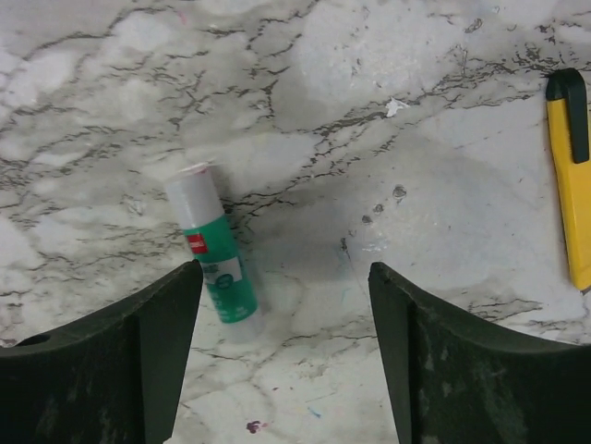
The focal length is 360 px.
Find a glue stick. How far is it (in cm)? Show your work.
Position in the image: (191, 193)
Edge pixels: (200, 260), (236, 247)
Size in pixels = √((236 - 200)² + (260 - 247)²) = 38 px
Actual size ≈ 1.7 cm
Depth = focal length · actual size / size in pixels = 360 · 1.7 / 38 = 16.1 cm
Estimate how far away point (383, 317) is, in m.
0.13
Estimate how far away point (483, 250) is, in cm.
17.7
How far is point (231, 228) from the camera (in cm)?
17.0
